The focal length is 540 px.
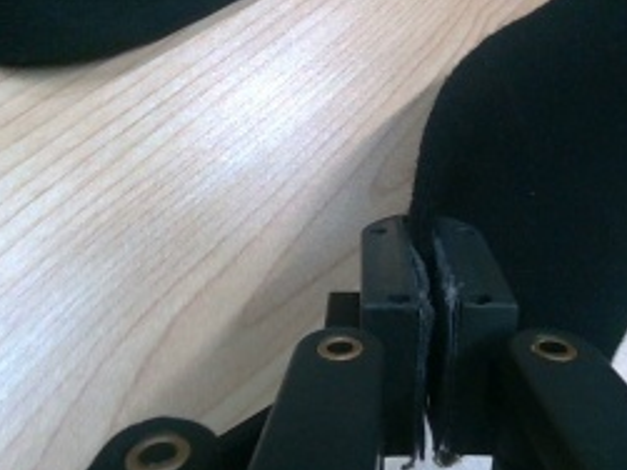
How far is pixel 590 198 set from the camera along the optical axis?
0.152 meters

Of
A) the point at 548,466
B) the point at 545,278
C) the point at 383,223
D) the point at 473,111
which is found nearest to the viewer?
the point at 548,466

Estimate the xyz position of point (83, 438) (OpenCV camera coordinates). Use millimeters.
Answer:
(-47, 42, 116)

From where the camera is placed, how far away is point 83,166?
0.141m

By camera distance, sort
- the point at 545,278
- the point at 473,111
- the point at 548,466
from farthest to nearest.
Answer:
the point at 473,111, the point at 545,278, the point at 548,466

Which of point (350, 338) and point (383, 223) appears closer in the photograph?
point (350, 338)

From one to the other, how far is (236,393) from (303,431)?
0.067 m

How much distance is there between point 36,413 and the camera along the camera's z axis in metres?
0.117

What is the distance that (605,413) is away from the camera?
0.058m

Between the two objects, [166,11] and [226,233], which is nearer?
[226,233]

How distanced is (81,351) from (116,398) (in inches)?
0.52

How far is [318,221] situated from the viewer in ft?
0.466

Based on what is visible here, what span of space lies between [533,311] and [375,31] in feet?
0.328

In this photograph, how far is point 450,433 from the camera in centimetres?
8.1

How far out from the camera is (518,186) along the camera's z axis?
14.9cm

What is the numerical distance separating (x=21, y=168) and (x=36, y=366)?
0.049 m

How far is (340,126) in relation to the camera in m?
0.155

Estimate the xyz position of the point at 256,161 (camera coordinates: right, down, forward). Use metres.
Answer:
(-0.015, -0.020, 0.147)

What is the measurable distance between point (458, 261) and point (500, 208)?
6.1 cm

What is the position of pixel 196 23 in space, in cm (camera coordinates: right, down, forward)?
(-3.4, -6.2, 16.4)

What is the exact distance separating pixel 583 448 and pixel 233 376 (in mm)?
85

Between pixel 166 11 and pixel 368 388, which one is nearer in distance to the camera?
pixel 368 388

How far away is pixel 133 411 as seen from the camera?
0.389 ft
